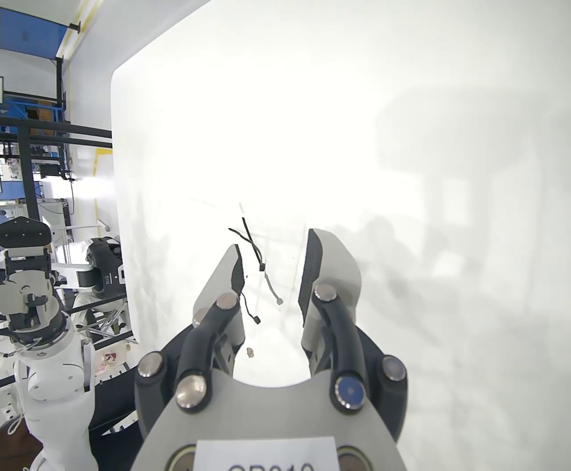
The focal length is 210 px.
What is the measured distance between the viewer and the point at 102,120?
183.0 centimetres

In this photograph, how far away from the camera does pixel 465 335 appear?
4.45 inches

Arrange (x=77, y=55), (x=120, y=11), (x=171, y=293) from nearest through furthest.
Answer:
(x=171, y=293) → (x=120, y=11) → (x=77, y=55)

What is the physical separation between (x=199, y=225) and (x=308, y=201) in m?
0.15

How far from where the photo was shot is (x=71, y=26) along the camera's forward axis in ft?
6.24

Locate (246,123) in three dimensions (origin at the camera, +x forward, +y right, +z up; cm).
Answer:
(19.2, -3.0, 9.8)

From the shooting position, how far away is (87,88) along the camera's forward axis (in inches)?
80.36

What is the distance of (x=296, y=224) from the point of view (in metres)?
0.17

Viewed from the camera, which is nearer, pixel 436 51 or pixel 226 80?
pixel 436 51

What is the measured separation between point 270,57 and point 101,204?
2747mm

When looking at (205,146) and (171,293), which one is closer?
(205,146)

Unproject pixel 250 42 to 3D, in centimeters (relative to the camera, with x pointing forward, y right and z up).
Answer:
(17.7, -2.6, 16.4)

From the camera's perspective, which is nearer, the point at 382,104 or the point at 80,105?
the point at 382,104

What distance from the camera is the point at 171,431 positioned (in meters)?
0.05

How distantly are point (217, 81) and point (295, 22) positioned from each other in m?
0.10

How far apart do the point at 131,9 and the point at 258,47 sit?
2216mm

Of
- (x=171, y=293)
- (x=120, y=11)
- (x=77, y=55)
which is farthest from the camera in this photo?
(x=77, y=55)

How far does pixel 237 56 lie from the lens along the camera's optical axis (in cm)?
18.7

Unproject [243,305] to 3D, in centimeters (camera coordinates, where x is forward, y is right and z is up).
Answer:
(23.1, -4.0, -7.9)

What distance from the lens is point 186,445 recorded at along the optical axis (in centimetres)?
4.8

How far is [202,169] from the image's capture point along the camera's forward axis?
24.1 centimetres

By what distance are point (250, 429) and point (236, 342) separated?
0.112 feet

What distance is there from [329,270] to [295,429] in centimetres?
5.6
